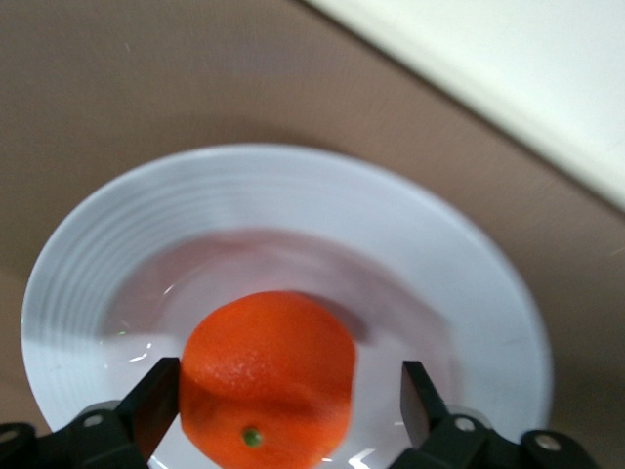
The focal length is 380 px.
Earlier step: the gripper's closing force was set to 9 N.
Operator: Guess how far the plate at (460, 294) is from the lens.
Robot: Approx. 14.0 cm
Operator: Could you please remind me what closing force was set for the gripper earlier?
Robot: The gripper's closing force was set to 9 N.
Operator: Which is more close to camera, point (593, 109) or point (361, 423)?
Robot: Point (593, 109)
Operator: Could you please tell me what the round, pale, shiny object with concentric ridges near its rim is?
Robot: A white plate
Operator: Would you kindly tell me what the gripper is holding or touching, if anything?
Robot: The gripper is open around the orange fruit, and its left finger appears to be at or very near the fruit's side, but it isn't clearly gripping it.
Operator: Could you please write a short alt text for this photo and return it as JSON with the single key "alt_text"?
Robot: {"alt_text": "An orange citrus fruit on a white plate, with two black gripper fingers at the bottom of the view"}
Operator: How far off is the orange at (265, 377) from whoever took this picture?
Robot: Approx. 13.0 cm
